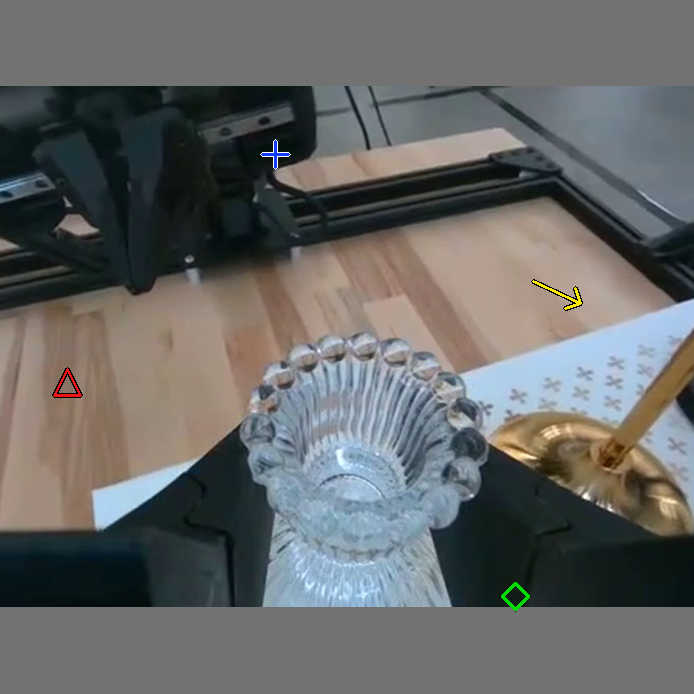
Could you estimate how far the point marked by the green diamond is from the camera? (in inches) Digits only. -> 2.5
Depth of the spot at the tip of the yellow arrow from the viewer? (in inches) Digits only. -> 18.7
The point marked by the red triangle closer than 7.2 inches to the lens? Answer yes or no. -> No
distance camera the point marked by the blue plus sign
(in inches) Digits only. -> 10.0
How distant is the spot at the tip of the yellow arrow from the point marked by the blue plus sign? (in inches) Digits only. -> 13.3
